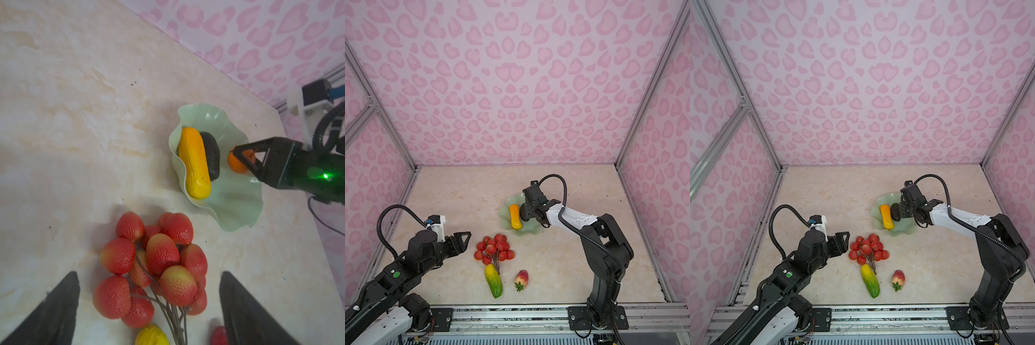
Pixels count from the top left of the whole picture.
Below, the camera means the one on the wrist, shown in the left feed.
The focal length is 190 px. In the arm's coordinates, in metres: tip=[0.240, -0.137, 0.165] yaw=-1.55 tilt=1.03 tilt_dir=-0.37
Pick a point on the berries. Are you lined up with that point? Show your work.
Berries: pixel (159, 262)
Where the gripper would land if it went straight down: (68, 277)
Error right in the picture ≈ 0.080 m
Error up in the picture ≈ 0.013 m
Picture right, in the arm's axes = (cos(yaw), sin(yaw)) = (cos(-1.55), sin(-1.55)) = (0.021, -1.000)
Picture up, in the arm's axes = (-sin(yaw), cos(yaw)) = (1.000, 0.021)
Move = error right × picture right + error up × picture up = 0.080 × (0.021, -1.000) + 0.013 × (1.000, 0.021) = (0.015, -0.080) m
New position = tip + move = (0.240, -0.137) + (0.015, -0.080) = (0.255, -0.217) m
Length of the move = √(0.015² + (-0.080)²) = 0.081 m
Lined up (within 0.02 m)? 0.081 ≥ 0.02, so no
